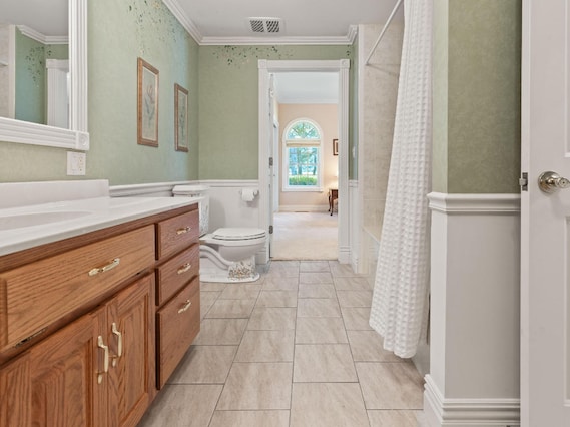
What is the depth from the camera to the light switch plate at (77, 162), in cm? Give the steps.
Edges: (76, 152), (76, 176)
Real size across the view ≈ 11.6 cm
Size in pixels = 176 - 152 = 24 px
Focal length ≈ 400 px
Depth = focal length * real size / size in pixels = 400 * 11.6 / 24 = 193.3 cm
